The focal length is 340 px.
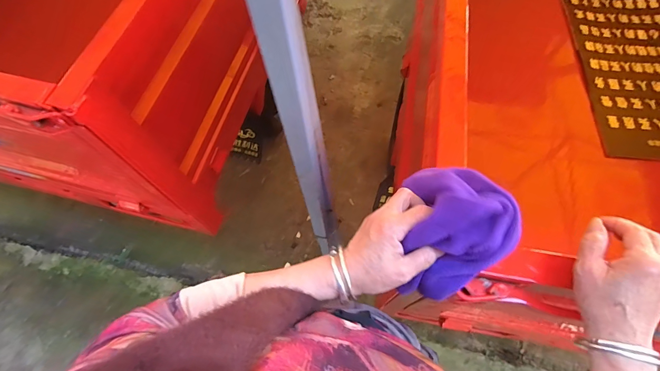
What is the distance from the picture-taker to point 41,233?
1.435 metres

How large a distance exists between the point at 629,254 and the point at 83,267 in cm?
162.2

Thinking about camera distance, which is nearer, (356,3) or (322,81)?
(322,81)

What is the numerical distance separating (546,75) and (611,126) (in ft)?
5.058

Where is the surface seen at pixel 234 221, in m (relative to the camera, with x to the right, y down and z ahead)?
(-0.395, 0.150, 1.400)

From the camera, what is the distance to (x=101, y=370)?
0.624 feet

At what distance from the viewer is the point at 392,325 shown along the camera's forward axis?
40.9 centimetres

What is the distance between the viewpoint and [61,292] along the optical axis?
50.41 inches

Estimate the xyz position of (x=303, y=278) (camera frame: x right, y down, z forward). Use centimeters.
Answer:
(-2.8, 10.0, 36.3)

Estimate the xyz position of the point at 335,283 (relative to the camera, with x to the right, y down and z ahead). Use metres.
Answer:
(0.006, 0.105, 0.361)

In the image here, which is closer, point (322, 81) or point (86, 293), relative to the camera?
point (86, 293)

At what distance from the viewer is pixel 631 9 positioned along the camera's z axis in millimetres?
1189

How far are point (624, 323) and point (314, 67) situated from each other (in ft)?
5.443

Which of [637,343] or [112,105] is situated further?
[112,105]

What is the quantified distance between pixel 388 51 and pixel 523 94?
1.245 m

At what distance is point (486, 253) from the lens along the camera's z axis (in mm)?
341

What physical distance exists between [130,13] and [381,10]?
1.664m

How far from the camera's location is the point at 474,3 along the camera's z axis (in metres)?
2.288

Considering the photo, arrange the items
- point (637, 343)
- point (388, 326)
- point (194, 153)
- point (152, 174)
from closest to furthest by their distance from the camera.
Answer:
point (637, 343)
point (388, 326)
point (152, 174)
point (194, 153)

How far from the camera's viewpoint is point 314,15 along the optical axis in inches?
76.16

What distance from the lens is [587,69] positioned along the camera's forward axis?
3.539ft

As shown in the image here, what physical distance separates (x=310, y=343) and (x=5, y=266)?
5.335 feet

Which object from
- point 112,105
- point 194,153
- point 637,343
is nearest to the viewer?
point 637,343
